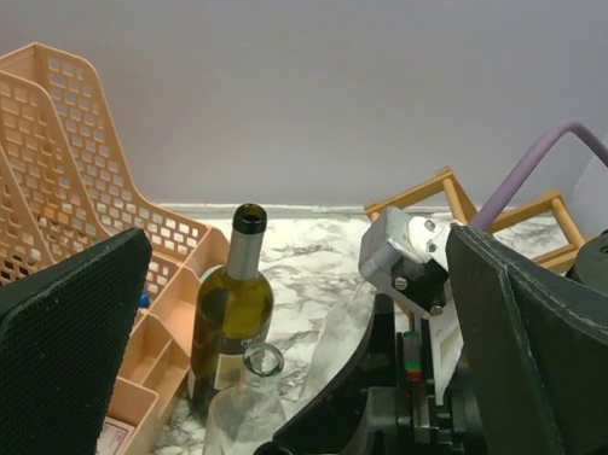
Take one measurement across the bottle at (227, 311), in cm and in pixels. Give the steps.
Physical size ≈ 6.9 cm
Endpoints: (196, 308), (270, 317)
Apparent size = √((270 − 196)² + (317 − 308)²) = 75 px
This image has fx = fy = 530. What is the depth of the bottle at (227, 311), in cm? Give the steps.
Depth = focal length × physical size / apparent size = 530 × 6.9 / 75 = 48.8 cm
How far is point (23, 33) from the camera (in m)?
0.650
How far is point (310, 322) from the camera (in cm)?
72.6
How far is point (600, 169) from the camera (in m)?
1.050
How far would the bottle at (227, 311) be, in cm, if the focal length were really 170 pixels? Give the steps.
Depth = focal length × physical size / apparent size = 170 × 6.9 / 75 = 15.6 cm
